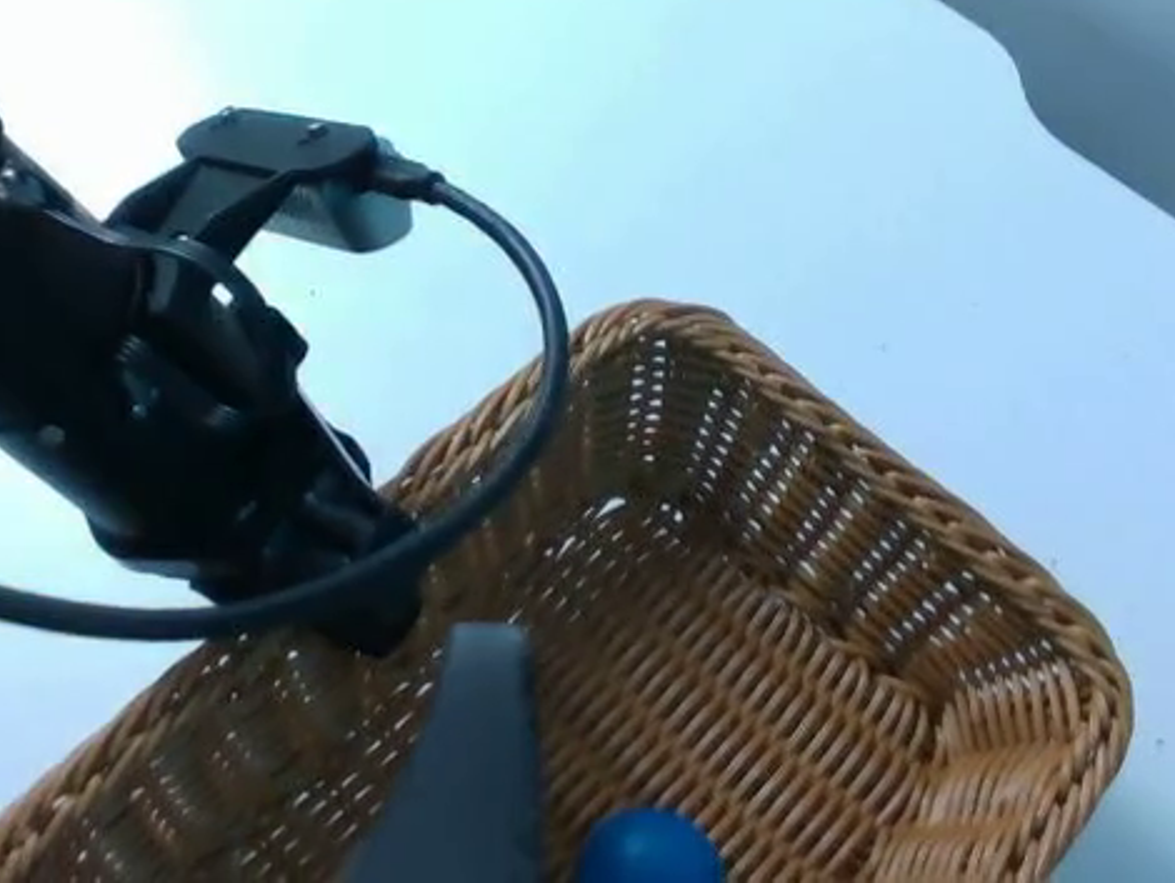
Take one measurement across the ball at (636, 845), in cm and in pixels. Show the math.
True size ~ 3.6 cm
Edge pixels: (586, 845), (711, 845)
Apparent size = 711 - 586 = 125 px
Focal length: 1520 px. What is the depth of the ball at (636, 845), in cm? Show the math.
Depth = focal length * true size / apparent size = 1520 * 3.6 / 125 = 43.8 cm
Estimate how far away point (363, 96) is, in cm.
66.2
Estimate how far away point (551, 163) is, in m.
0.636
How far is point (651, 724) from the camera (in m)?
0.483
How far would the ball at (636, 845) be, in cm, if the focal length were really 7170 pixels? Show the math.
Depth = focal length * true size / apparent size = 7170 * 3.6 / 125 = 206.5 cm
